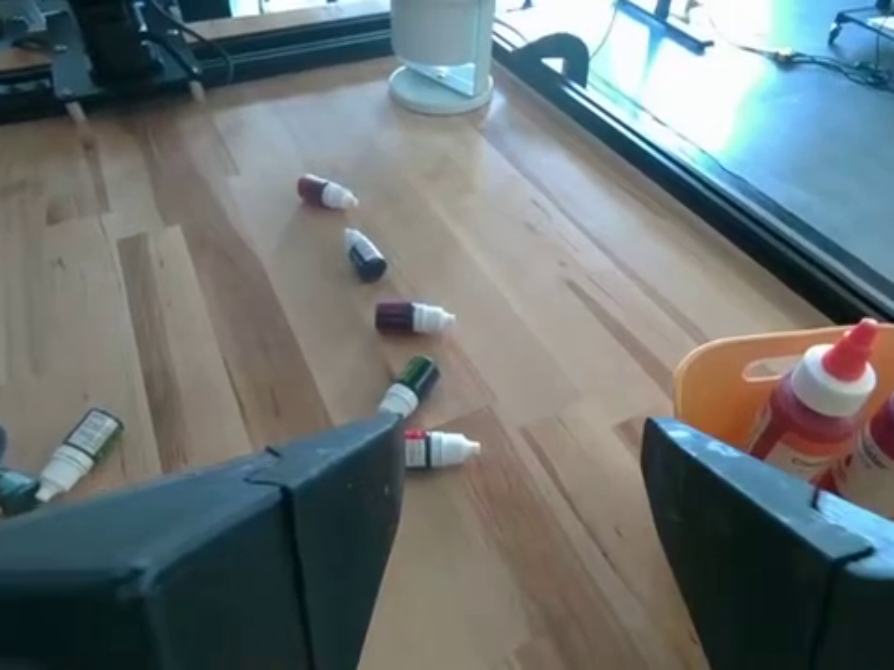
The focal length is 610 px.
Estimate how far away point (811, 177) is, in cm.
210.4
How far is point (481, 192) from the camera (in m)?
0.487
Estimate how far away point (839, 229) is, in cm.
189.3
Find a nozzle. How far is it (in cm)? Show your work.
Pixel: (846, 360)
Edge pixels: (832, 375), (875, 332)
Size in pixels = sqrt((875 - 832)**2 + (375 - 332)**2) = 61 px
Real size ~ 2.3 cm
Distance = focal length * real size / size in pixels = 610 * 2.3 / 61 = 23.0 cm
